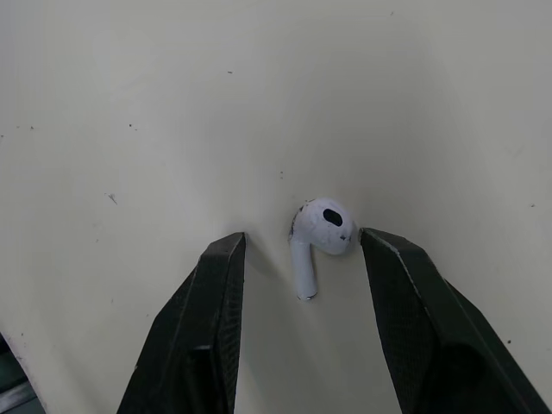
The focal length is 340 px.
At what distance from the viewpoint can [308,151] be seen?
3.98 inches

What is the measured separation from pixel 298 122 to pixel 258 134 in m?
0.013

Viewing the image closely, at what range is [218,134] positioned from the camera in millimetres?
102

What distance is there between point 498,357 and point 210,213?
0.079m

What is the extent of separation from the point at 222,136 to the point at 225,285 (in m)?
0.049

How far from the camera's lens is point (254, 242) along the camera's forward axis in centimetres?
10.4

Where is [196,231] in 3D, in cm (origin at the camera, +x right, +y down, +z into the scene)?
(-2.5, 0.7, 10.5)

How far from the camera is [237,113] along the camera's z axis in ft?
0.332

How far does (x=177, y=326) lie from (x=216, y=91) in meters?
0.068

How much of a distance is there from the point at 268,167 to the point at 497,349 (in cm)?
7.1

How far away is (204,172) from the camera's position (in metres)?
0.103

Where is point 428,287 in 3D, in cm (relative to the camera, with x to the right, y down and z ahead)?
(3.0, 1.6, 6.7)

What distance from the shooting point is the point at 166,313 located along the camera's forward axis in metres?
0.068

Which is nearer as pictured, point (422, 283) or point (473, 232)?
point (422, 283)

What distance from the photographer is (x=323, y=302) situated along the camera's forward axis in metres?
0.104

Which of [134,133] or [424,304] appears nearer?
[424,304]

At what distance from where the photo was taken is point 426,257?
0.076m

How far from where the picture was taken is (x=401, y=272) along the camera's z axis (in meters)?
0.073

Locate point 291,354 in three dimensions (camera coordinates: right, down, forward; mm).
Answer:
(5, 46, 105)

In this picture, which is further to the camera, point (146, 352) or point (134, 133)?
point (134, 133)
